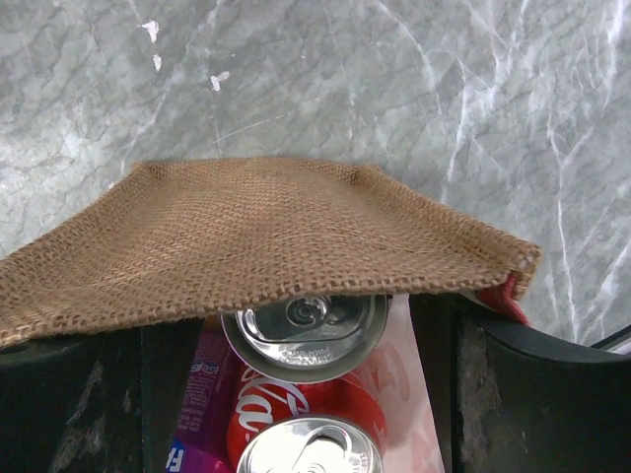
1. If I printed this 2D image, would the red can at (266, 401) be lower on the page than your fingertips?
Yes.
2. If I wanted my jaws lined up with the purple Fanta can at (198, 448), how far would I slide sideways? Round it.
5 cm left, roughly.
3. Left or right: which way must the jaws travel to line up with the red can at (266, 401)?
Left, judging by the image.
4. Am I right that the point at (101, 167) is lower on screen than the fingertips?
No.
